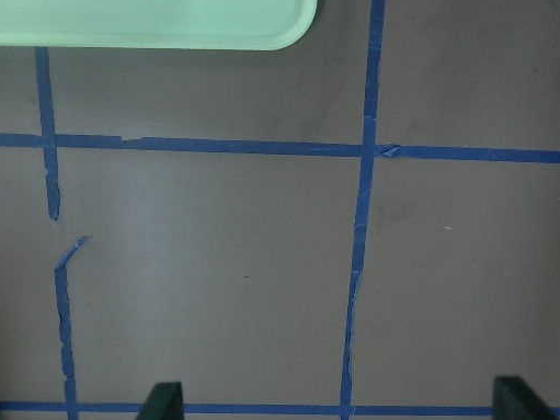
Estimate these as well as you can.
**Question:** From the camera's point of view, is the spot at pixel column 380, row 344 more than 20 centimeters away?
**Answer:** yes

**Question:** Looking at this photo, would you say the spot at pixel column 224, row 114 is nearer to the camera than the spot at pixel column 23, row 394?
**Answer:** yes

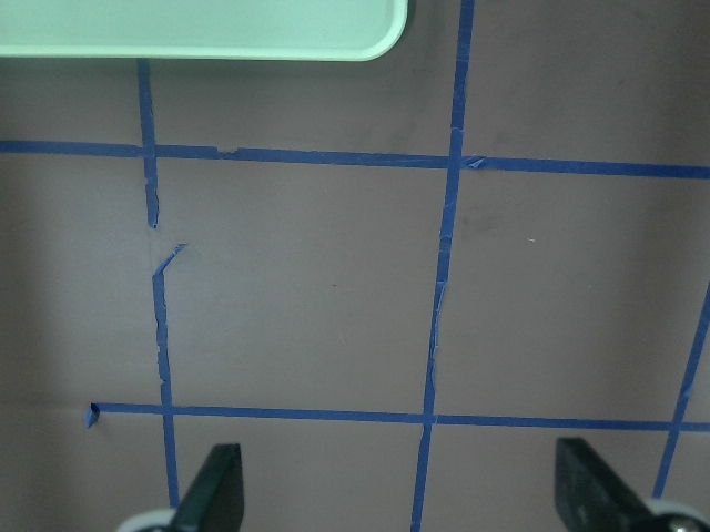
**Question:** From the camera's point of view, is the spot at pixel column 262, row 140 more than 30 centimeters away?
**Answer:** yes

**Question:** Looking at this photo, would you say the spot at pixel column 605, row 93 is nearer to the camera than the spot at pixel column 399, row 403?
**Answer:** yes

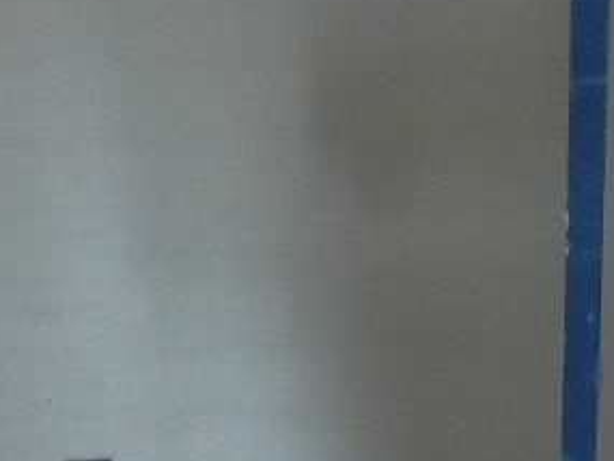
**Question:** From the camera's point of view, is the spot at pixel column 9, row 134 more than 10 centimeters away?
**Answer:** yes

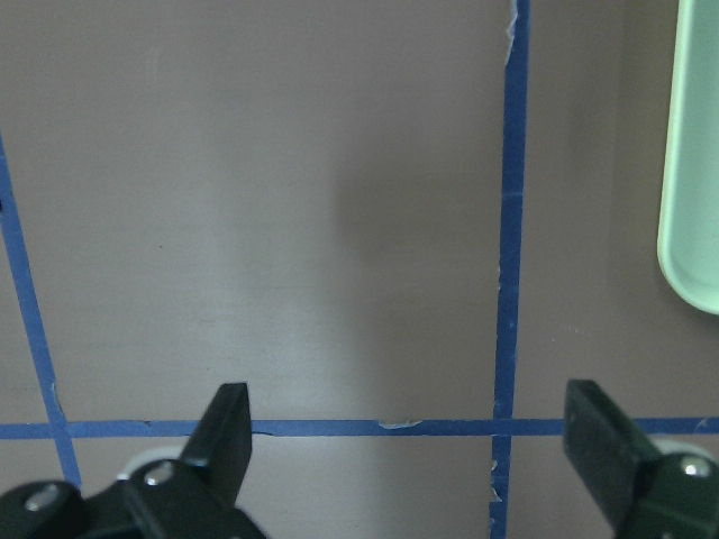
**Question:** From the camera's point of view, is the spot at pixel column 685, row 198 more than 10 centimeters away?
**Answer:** yes

